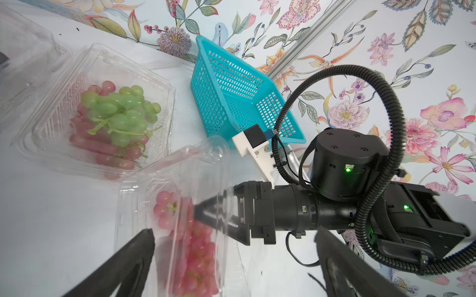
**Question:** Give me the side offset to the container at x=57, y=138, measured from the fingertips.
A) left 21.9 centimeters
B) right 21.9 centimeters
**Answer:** A

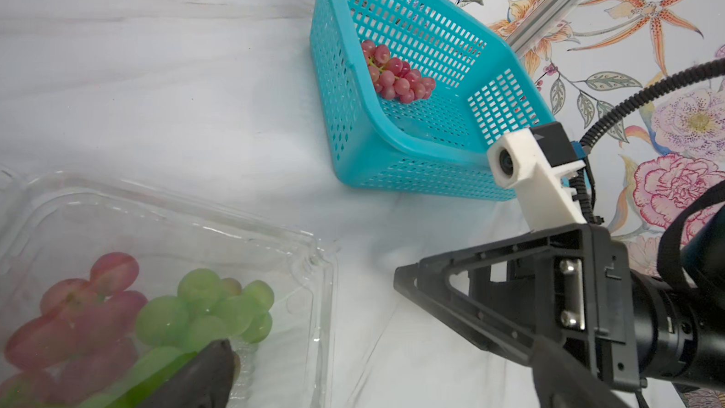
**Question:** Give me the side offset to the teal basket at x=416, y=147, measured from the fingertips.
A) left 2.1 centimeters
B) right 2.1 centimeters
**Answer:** B

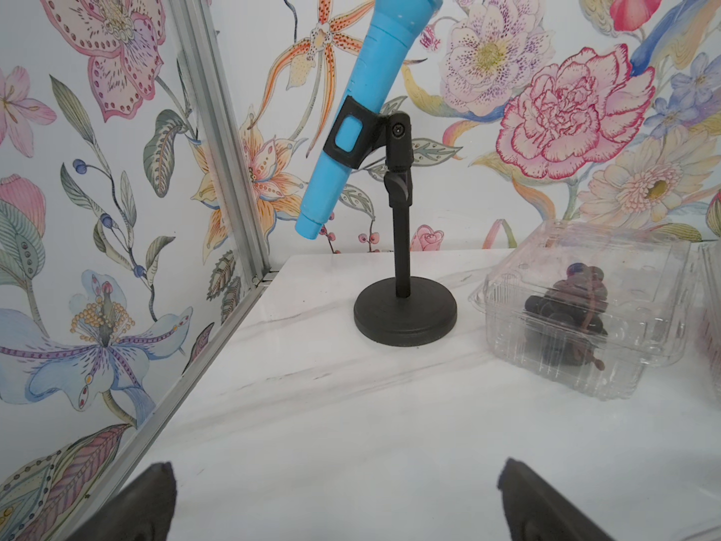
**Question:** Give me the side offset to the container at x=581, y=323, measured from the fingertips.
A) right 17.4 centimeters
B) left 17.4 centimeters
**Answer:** A

